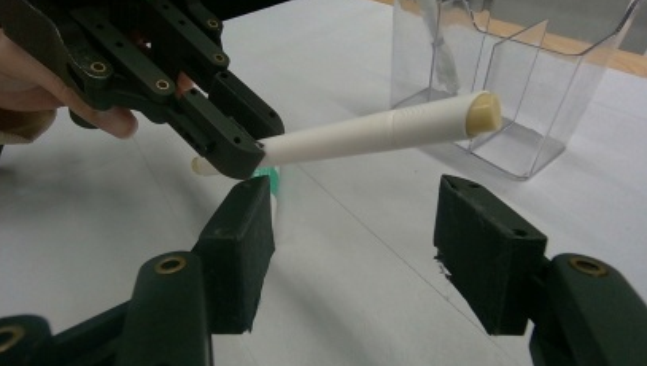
From the camera, how far is the white stick near x=369, y=136, in cm?
Answer:
11.7 cm
Please tell me the depth of the spot at pixel x=24, y=126 as seen from the camera. (in cm)
Answer:
20.6 cm
Tell me the distance from the viewpoint to the spot at pixel x=113, y=279. (in cm)
Answer:
20.0 cm
